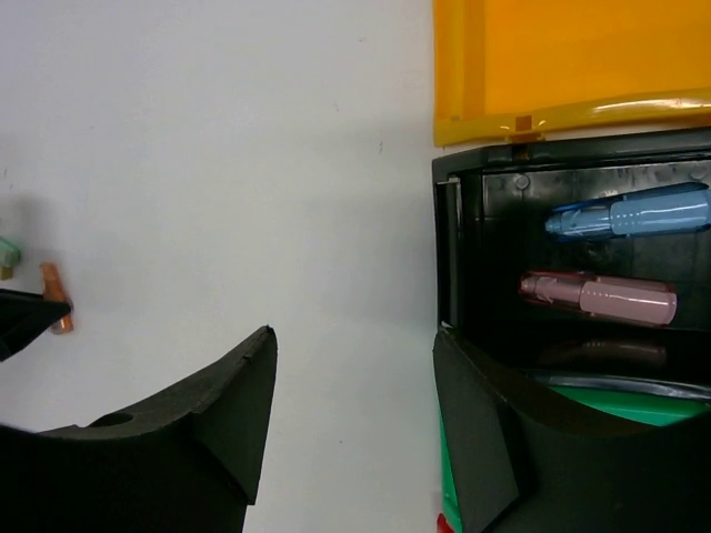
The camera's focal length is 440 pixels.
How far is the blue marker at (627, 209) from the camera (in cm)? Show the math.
Real span ≈ 2.4 cm
Endpoints: (625, 195), (631, 235)
Span in the image = sqrt((631 - 625)^2 + (235 - 195)^2) = 40 px
Depth = focal length * real span / span in the image = 440 * 2.4 / 40 = 26.4 cm
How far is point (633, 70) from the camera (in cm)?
24.2
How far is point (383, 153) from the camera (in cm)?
31.2
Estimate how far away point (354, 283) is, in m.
0.341
